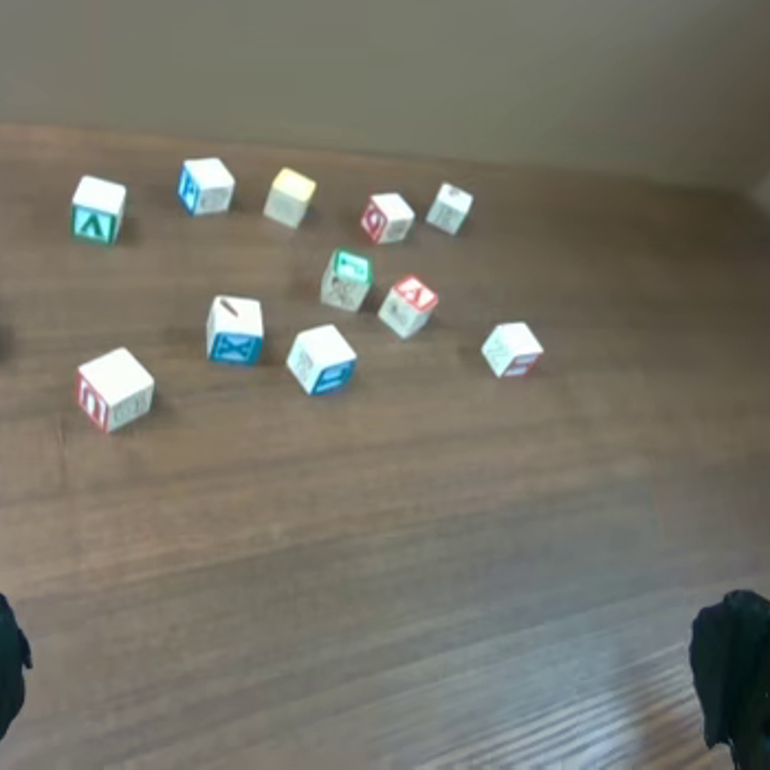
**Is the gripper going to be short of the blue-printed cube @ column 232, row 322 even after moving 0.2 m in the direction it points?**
yes

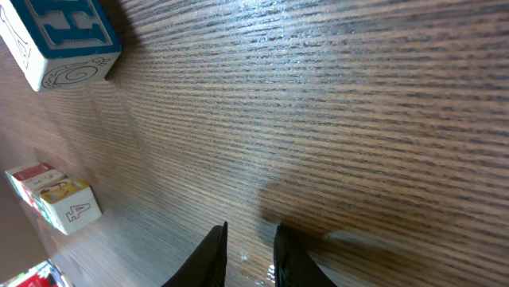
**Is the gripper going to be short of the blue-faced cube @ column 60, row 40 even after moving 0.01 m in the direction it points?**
yes

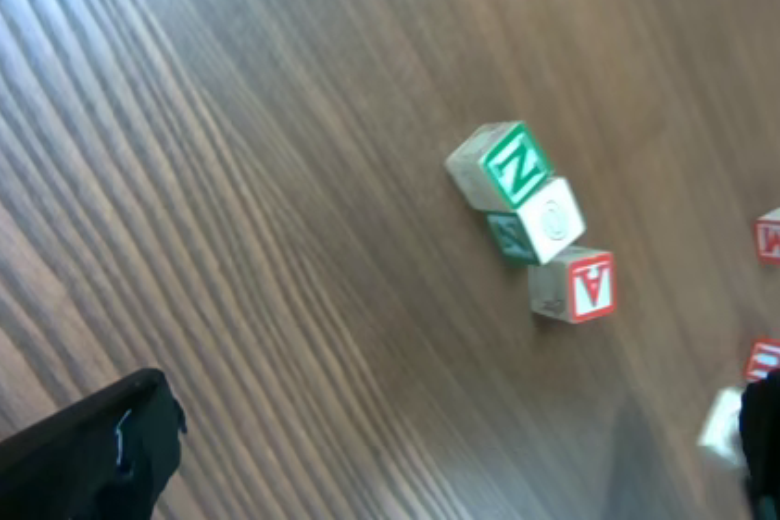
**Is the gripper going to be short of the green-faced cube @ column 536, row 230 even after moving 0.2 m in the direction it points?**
no

